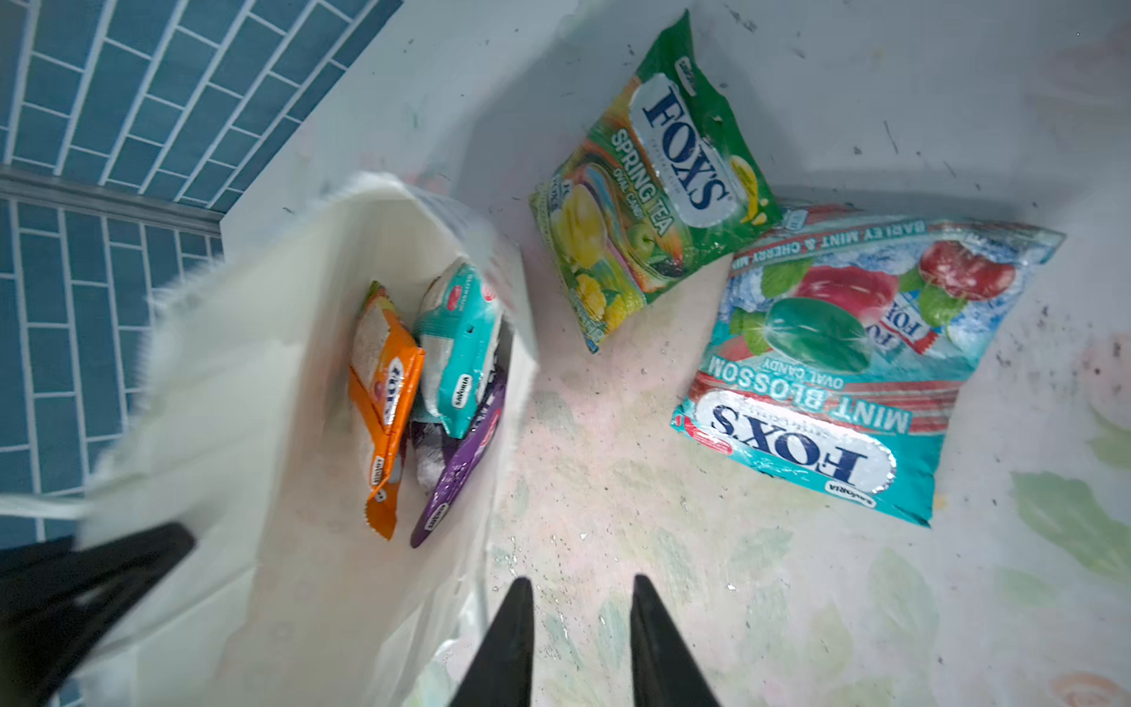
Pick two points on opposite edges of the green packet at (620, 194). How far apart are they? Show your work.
Actual span ~ 13.5 cm
Edges: (548, 244), (733, 116)
Span in the image = sqrt((733 - 548)**2 + (244 - 116)**2) = 225 px
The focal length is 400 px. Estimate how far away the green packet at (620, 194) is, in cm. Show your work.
Depth = focal length * actual span / span in the image = 400 * 13.5 / 225 = 24.0 cm
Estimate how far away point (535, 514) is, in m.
0.349
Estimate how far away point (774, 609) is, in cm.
25.1
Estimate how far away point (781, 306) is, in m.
0.206
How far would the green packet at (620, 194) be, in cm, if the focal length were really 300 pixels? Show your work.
Depth = focal length * actual span / span in the image = 300 * 13.5 / 225 = 18.0 cm
